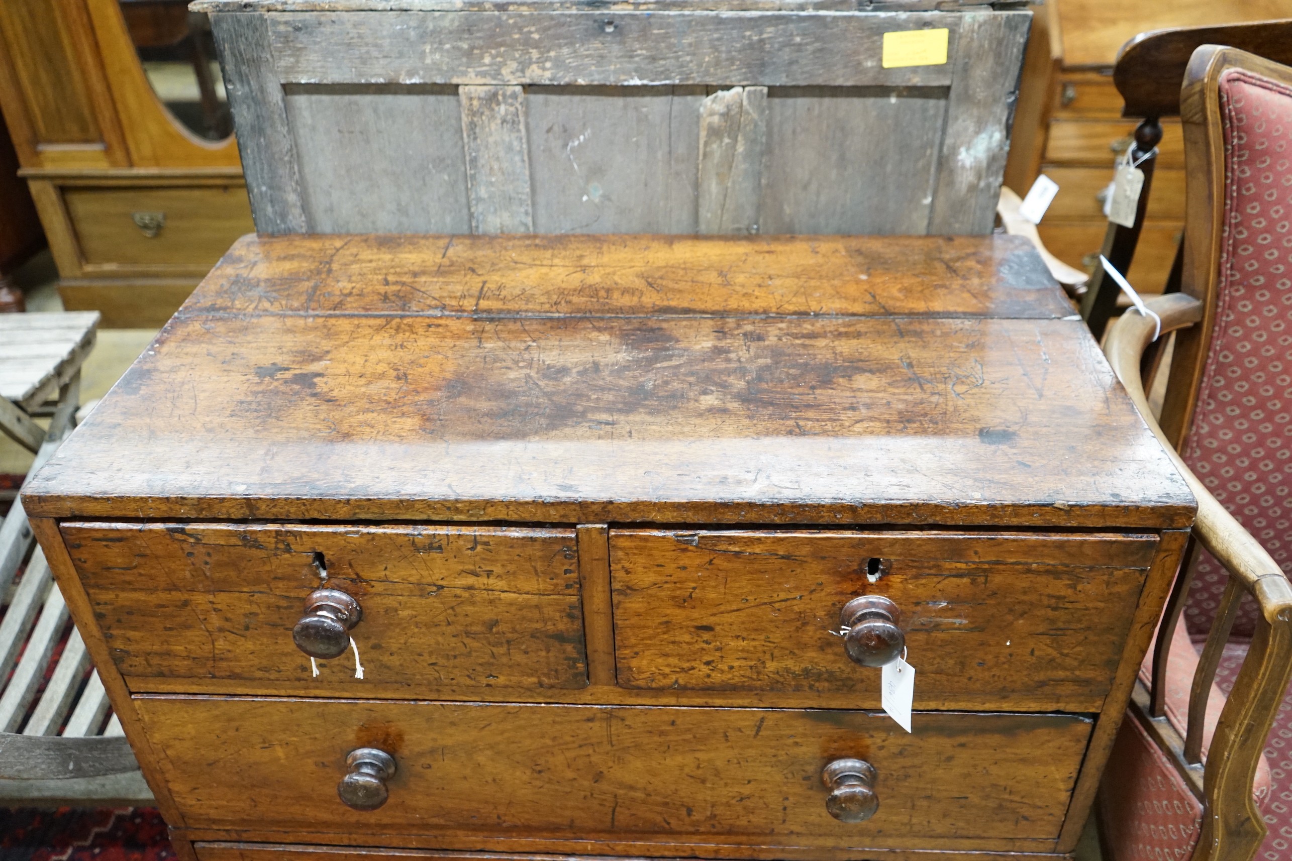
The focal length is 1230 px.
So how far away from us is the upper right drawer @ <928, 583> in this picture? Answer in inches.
Depth: 39.6 in.
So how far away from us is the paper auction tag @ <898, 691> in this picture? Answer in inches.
Depth: 41.6 in.
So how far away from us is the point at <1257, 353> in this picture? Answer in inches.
Depth: 45.8 in.
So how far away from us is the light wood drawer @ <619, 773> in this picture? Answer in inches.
Depth: 45.4 in.
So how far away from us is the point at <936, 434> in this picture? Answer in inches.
Depth: 40.8 in.
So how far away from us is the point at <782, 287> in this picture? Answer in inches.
Depth: 49.9 in.
